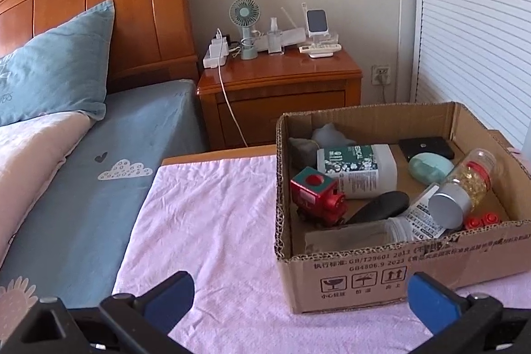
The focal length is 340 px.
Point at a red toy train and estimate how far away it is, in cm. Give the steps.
Position in the image: (318, 199)
Edge pixels: (292, 178), (345, 212)
Size in the image = sqrt((345 - 292)^2 + (212 - 178)^2) = 63 px
Real size ≈ 5.9 cm
Distance = focal length * real size / size in the image = 340 * 5.9 / 63 = 31.8 cm
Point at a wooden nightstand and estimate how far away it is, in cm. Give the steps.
Position in the image: (277, 88)
Edge pixels: (201, 111), (361, 78)
Size in the image = sqrt((361 - 201)^2 + (111 - 78)^2) = 163 px
Real size ≈ 47.6 cm
Distance = focal length * real size / size in the image = 340 * 47.6 / 163 = 99.3 cm
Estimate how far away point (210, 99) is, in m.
0.918
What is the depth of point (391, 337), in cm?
26.1
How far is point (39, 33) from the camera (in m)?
0.868
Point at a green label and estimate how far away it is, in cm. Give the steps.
Position in the image: (357, 168)
Edge pixels: (324, 161), (374, 157)
Size in the image = sqrt((374 - 324)^2 + (161 - 157)^2) = 50 px
Real size ≈ 5.4 cm
Distance = focal length * real size / size in the image = 340 * 5.4 / 50 = 36.7 cm
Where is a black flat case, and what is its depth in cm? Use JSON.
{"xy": [426, 148], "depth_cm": 43.2}
